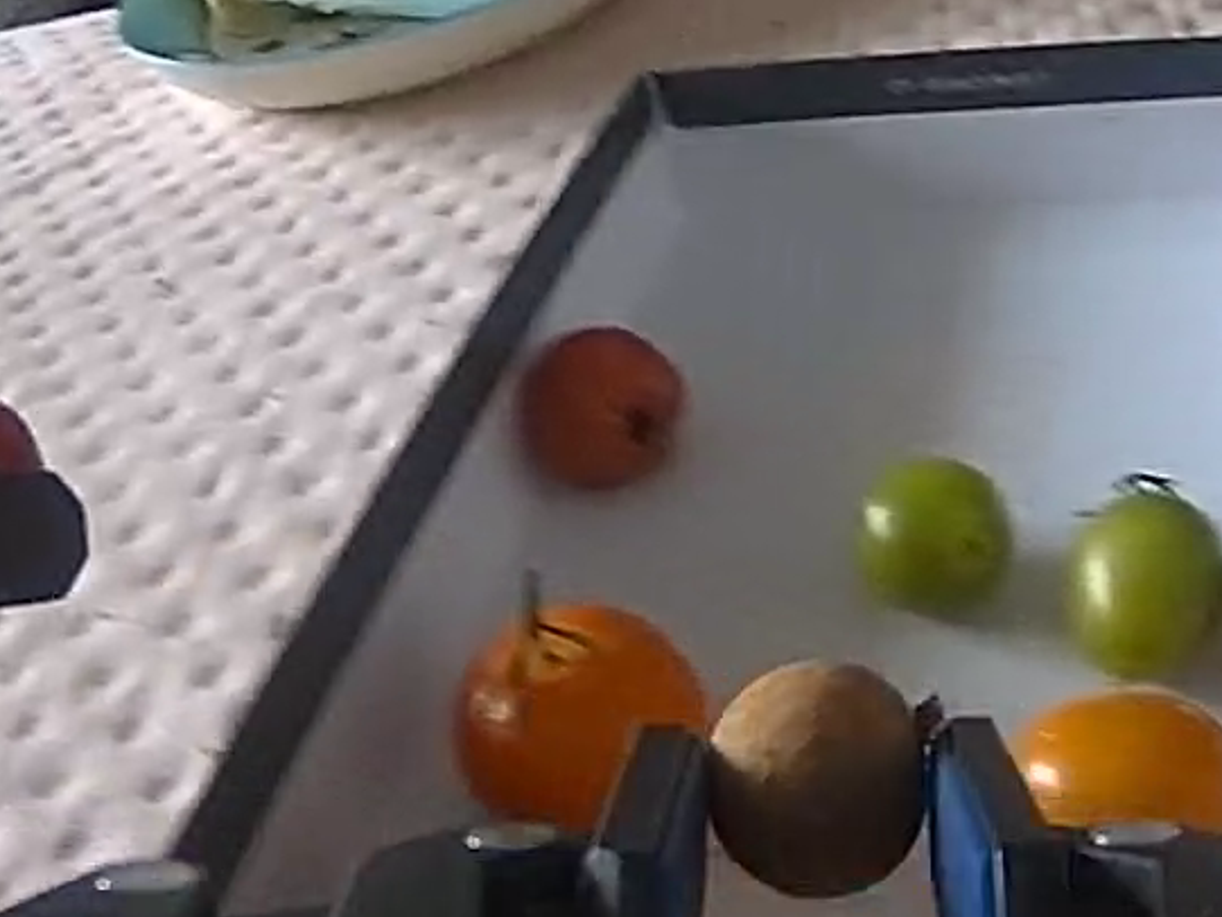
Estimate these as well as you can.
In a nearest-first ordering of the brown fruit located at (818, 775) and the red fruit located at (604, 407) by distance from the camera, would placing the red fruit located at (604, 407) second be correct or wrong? Correct.
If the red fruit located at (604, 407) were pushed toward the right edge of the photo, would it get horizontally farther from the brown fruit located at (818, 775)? No.
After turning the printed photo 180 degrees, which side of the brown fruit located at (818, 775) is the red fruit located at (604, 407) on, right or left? Right.
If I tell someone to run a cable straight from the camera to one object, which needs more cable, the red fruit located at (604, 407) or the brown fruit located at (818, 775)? The red fruit.
